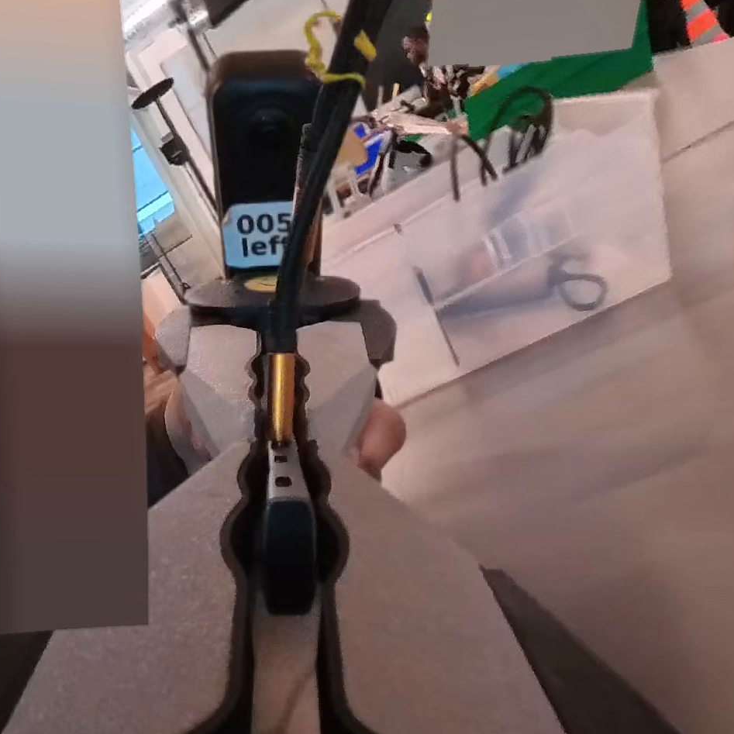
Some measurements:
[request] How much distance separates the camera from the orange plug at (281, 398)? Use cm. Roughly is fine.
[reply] approximately 15 centimetres
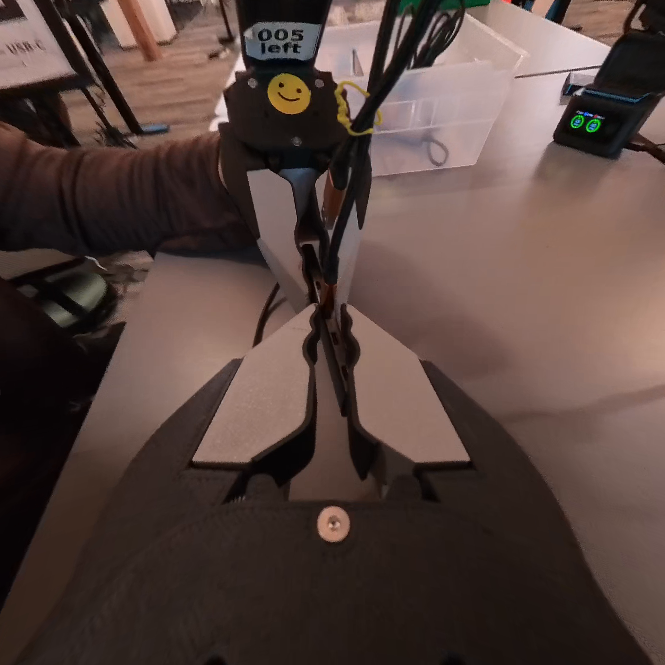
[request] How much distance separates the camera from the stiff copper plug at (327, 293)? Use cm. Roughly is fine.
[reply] approximately 14 centimetres
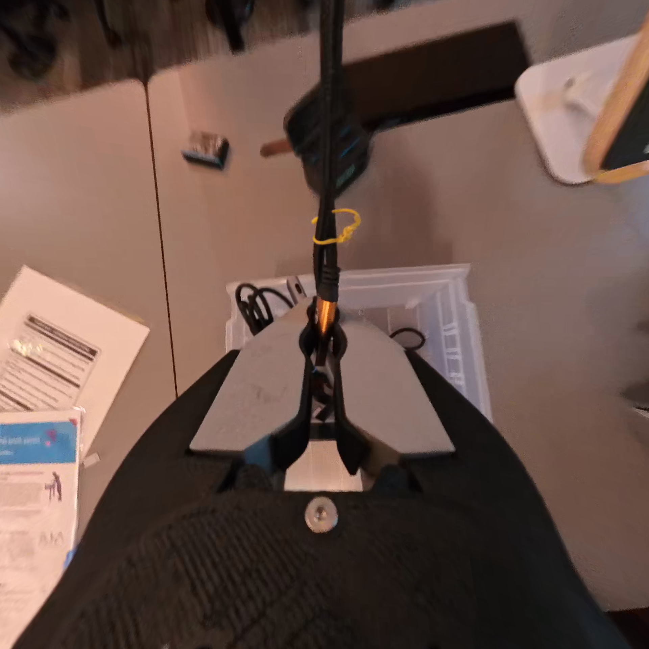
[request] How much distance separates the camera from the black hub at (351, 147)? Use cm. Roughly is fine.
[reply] approximately 31 centimetres
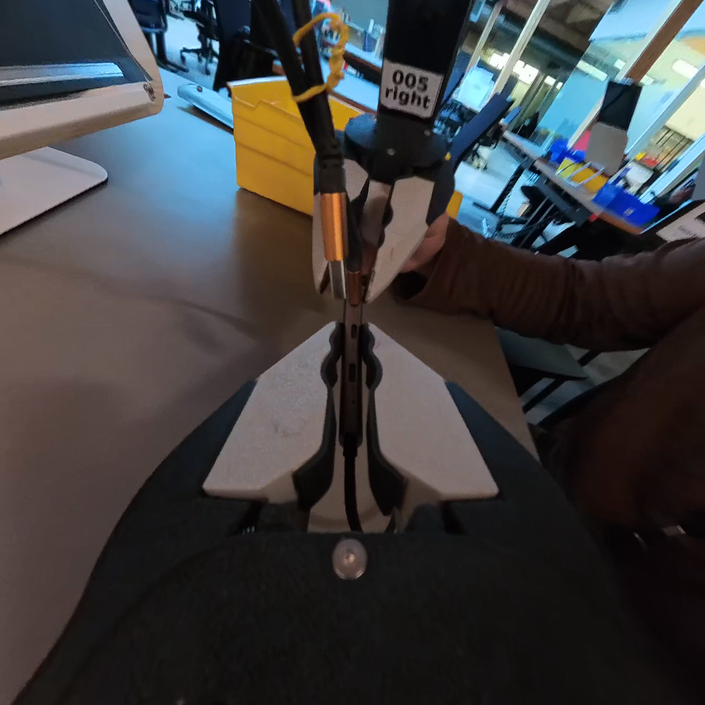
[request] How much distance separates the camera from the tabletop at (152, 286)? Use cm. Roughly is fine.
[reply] approximately 24 centimetres
